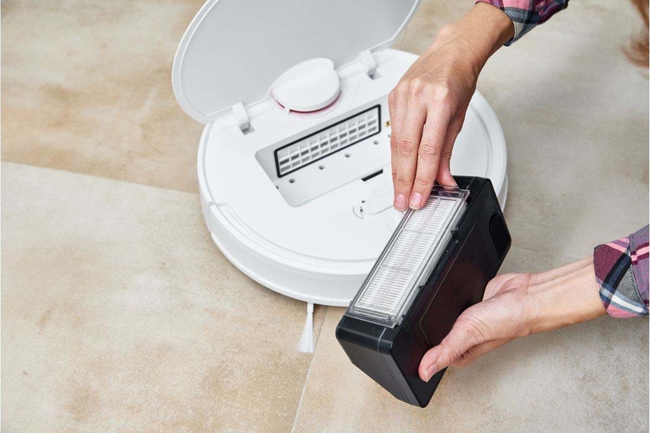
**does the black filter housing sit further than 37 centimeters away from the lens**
Yep.

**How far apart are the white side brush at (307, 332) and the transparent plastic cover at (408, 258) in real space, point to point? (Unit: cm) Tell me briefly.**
My estimate is 21 centimeters.

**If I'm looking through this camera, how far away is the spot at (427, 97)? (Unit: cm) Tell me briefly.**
Looks like 96 centimeters.

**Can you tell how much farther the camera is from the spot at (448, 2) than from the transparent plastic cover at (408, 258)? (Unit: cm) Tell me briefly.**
About 55 centimeters further away.

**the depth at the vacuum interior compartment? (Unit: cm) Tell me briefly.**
Close to 122 centimeters.

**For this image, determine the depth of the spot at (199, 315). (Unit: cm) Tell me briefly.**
It's 111 centimeters away.

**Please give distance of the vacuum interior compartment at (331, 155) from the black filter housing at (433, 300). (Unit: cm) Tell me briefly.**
It's about 35 centimeters.

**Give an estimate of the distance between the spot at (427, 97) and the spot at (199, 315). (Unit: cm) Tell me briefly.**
It's about 34 centimeters.

